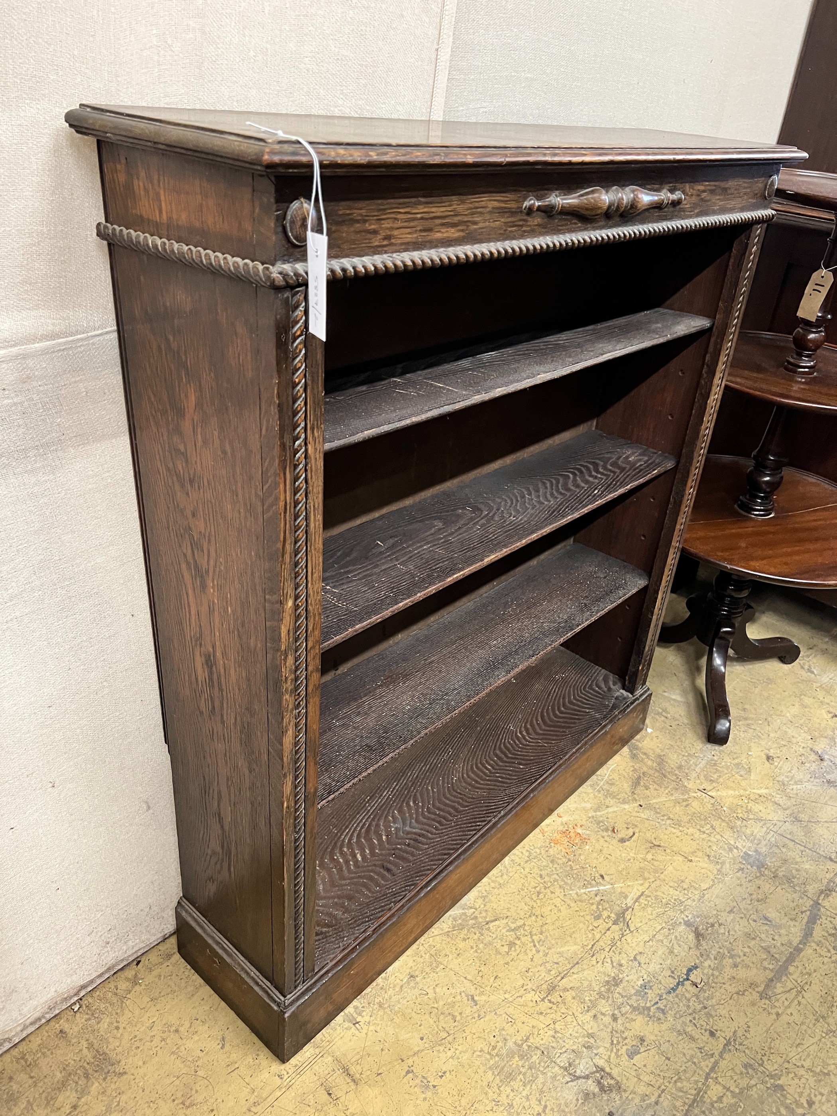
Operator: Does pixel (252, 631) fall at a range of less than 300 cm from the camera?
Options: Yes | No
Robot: Yes
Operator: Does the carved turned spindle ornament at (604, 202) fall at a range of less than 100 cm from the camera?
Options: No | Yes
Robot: No
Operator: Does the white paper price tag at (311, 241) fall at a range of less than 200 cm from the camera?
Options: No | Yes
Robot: Yes
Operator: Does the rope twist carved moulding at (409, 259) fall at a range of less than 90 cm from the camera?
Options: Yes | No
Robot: No
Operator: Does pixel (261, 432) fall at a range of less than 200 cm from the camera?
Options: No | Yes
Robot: Yes
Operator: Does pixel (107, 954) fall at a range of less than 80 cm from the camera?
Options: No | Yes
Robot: No
